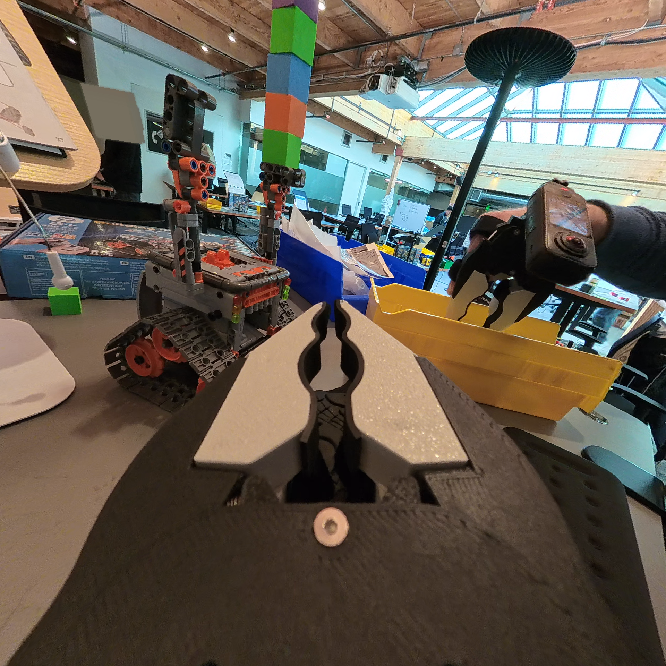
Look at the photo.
The spot at pixel (138, 339) sits 242 mm from the camera.
From the viewpoint of this photo, the spot at pixel (561, 287) is 2126 mm away.
The estimated depth of the spot at pixel (224, 52) from the camera is 4891 mm.
Of the spot at pixel (226, 175) and the spot at pixel (592, 211), the camera is closer to the spot at pixel (592, 211).
